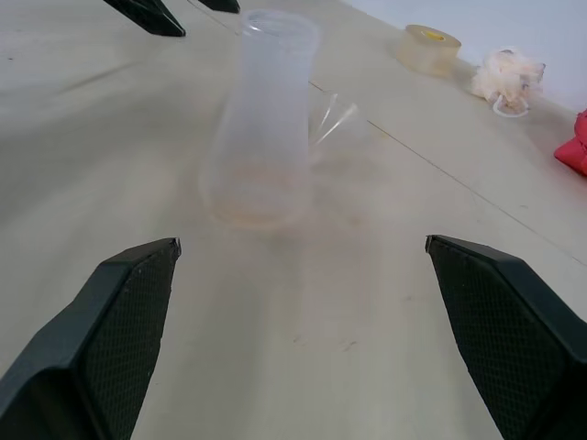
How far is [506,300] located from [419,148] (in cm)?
37.8

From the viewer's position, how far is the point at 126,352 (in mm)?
67

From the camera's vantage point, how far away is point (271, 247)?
0.865 feet

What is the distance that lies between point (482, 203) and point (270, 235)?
22.9 centimetres

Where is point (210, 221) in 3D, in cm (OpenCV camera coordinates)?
(-5.8, 0.2, 27.0)

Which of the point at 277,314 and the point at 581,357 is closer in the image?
the point at 581,357

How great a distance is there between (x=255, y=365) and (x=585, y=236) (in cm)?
35.8

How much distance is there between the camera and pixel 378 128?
425 mm

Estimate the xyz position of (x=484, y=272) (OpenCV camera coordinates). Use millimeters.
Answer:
(41, 11, 75)

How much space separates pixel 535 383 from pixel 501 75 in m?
0.604

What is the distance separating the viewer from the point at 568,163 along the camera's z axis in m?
0.453

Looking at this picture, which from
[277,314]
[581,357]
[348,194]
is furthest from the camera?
[348,194]

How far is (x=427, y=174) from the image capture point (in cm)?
37.9

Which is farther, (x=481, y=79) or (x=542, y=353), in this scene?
(x=481, y=79)

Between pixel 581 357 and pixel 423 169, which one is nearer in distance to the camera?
pixel 581 357

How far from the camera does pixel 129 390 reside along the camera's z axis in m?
0.068

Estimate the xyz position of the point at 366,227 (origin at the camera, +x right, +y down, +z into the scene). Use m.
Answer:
(0.064, 0.007, 0.299)

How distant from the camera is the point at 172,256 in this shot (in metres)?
0.099

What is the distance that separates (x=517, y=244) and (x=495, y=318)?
0.304m

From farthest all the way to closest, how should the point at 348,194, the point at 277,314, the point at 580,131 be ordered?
the point at 580,131 → the point at 348,194 → the point at 277,314

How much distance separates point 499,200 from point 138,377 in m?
0.393

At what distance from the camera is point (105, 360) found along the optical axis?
0.061m

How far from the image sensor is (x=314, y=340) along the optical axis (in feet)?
0.715
